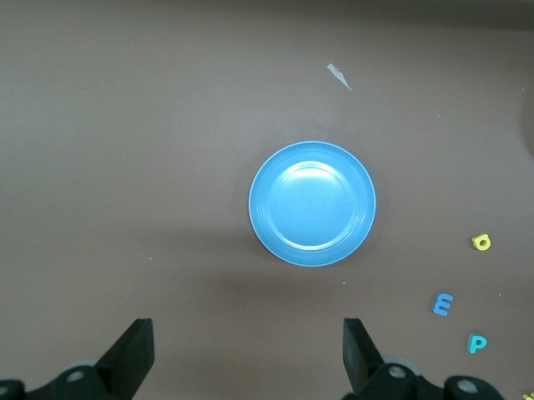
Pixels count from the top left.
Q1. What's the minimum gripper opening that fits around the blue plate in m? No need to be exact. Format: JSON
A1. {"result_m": 0.20}

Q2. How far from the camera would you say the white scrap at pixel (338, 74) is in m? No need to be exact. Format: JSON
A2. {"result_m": 0.51}

